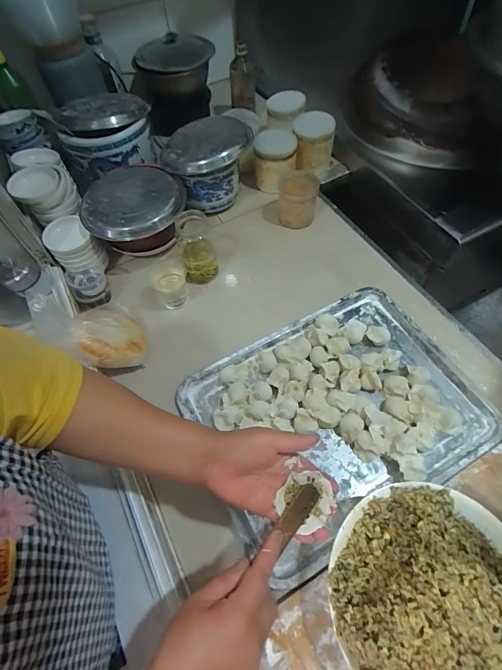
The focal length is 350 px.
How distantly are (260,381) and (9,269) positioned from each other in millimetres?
467

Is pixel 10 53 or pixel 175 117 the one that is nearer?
pixel 10 53

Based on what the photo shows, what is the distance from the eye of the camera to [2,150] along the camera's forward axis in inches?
28.21

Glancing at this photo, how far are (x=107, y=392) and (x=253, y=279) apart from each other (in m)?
0.432

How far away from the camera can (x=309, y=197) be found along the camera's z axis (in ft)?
2.352

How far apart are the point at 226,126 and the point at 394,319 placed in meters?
0.540

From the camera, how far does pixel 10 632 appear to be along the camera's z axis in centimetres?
21.8

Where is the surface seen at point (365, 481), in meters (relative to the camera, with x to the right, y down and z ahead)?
(0.168, 0.215, 0.508)

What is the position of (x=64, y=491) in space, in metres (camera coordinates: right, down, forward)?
(-0.181, 0.151, 0.336)

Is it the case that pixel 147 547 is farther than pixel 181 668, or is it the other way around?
pixel 147 547

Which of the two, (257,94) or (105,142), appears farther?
(257,94)

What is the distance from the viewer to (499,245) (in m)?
0.882

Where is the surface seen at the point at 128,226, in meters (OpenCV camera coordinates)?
(-0.220, -0.195, 0.623)

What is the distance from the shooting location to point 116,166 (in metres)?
0.727

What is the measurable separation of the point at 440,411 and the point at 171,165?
67.9 centimetres

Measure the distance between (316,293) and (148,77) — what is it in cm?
68.8

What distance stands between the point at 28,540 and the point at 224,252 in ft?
2.006

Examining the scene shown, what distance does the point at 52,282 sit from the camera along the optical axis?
2.145ft

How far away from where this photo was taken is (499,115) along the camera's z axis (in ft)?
2.454

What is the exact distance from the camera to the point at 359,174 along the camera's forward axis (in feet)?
2.915

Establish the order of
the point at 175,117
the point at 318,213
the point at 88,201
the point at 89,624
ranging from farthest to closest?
the point at 175,117 → the point at 318,213 → the point at 88,201 → the point at 89,624

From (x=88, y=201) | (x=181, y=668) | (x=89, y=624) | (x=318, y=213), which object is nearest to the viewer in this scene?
(x=181, y=668)

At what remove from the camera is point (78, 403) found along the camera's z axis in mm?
343
